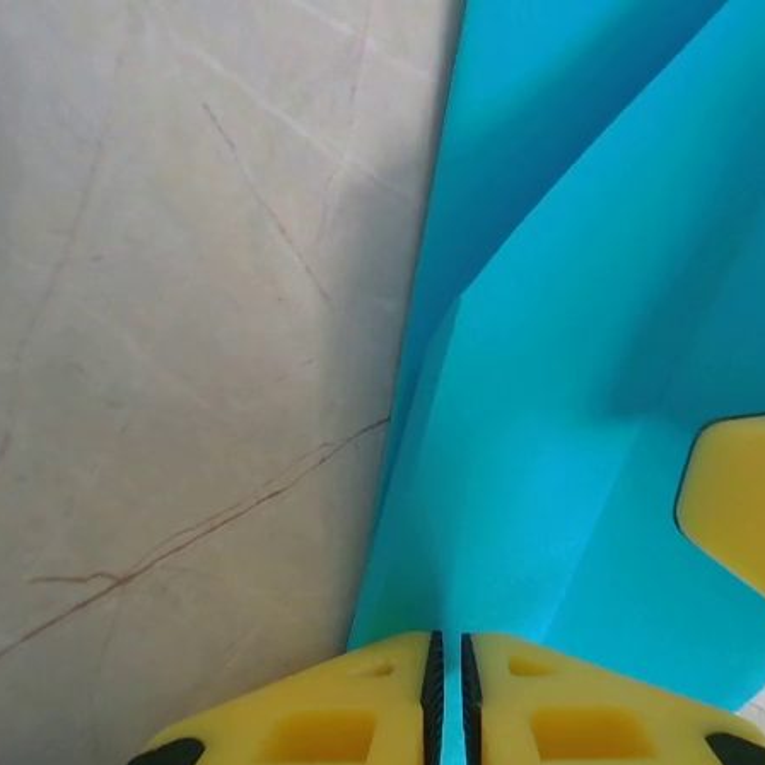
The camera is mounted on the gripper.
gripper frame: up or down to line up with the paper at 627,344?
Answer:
The gripper should go up.
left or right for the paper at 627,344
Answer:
Looks like right.
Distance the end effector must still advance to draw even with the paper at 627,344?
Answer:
2.7 cm along the approach axis.
